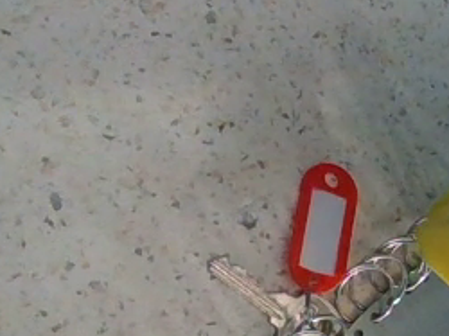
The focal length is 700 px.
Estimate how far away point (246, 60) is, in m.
0.25
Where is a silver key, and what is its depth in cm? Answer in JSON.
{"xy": [282, 309], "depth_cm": 24.2}
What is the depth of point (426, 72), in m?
0.29
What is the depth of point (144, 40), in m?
0.23
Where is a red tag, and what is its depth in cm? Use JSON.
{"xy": [325, 203], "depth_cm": 25.5}
